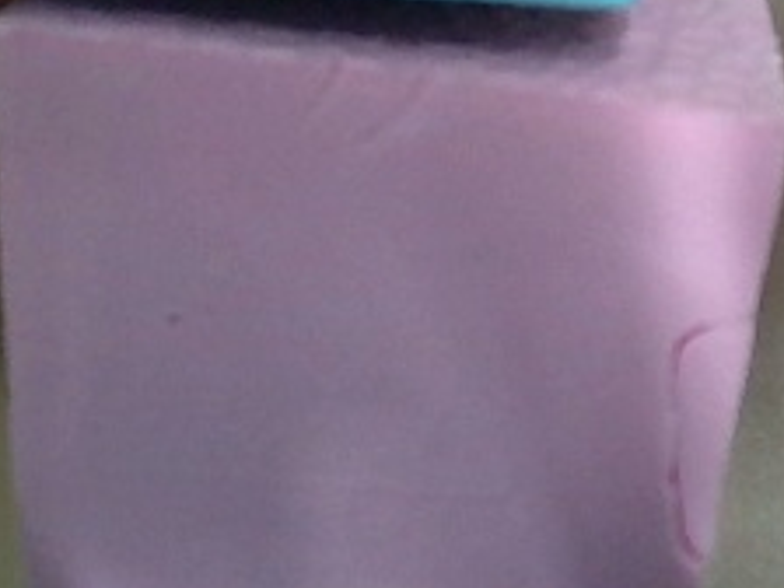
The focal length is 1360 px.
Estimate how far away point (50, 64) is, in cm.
9.8
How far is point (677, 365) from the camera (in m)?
0.10
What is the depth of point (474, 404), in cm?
10.6
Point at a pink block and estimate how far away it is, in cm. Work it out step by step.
Location: (376, 285)
Endpoints: (17, 390), (750, 342)
Span in pixels = √((750 - 17)² + (390 - 342)²) = 735 px
Real span ≈ 5.9 cm
Depth = focal length · real span / span in pixels = 1360 · 5.9 / 735 = 10.9 cm
